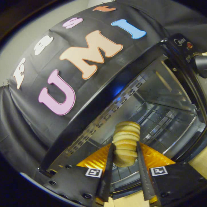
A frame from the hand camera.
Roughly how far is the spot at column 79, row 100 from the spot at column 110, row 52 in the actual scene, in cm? It comes to 40.5 cm.
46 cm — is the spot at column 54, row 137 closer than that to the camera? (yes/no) No
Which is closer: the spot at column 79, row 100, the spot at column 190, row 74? The spot at column 190, row 74 is nearer the lens.
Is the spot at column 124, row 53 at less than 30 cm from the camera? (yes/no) No
